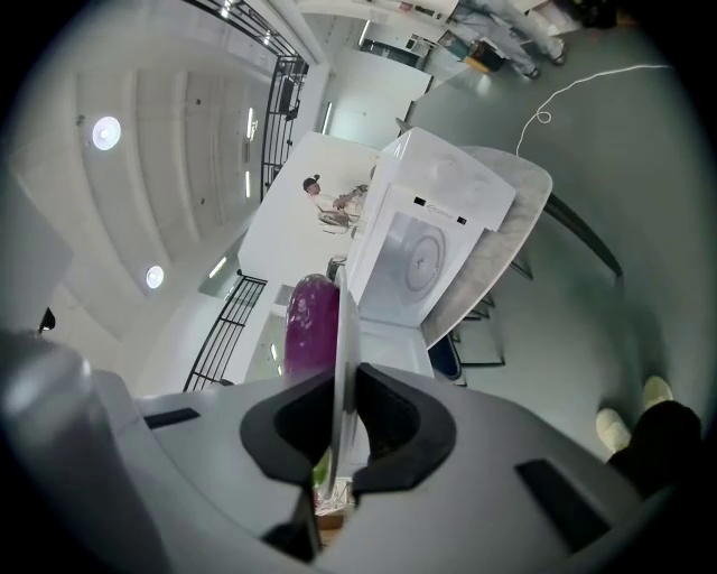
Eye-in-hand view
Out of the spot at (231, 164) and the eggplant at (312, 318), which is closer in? The eggplant at (312, 318).
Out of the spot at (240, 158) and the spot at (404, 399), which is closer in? The spot at (404, 399).
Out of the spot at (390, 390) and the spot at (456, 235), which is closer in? The spot at (390, 390).
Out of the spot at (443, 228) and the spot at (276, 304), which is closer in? The spot at (443, 228).
